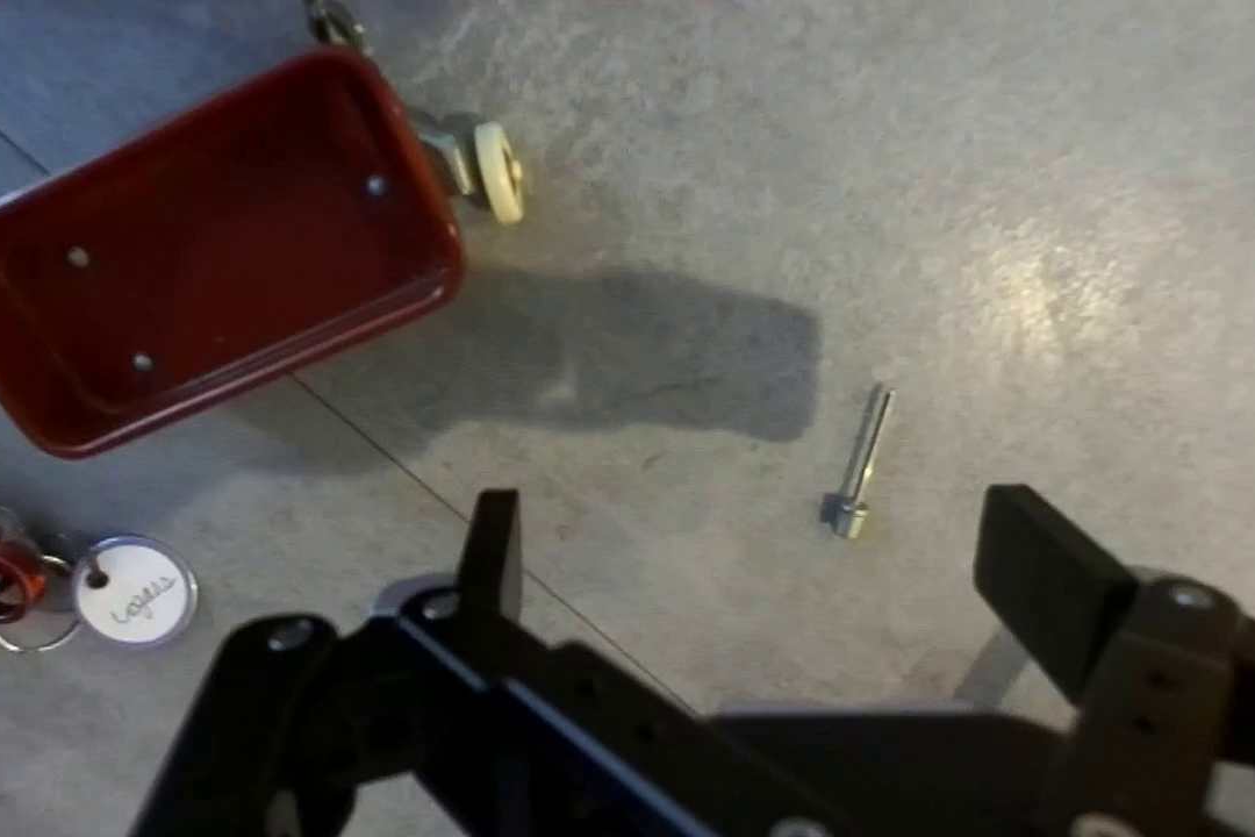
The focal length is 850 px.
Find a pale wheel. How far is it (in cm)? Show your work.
Location: (497, 161)
Endpoints: (489, 123), (513, 222)
Apparent size = √((513 - 489)² + (222 - 123)²) = 102 px
Actual size ≈ 2.0 cm
Depth = focal length · actual size / apparent size = 850 · 2.0 / 102 = 16.7 cm
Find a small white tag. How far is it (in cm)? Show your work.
Location: (136, 612)
Endpoints: (73, 591), (196, 591)
Apparent size = 196 - 73 = 123 px
Actual size ≈ 3.1 cm
Depth = focal length · actual size / apparent size = 850 · 3.1 / 123 = 21.4 cm
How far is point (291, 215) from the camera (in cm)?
17.3
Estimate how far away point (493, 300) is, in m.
0.20
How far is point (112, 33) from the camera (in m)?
0.19
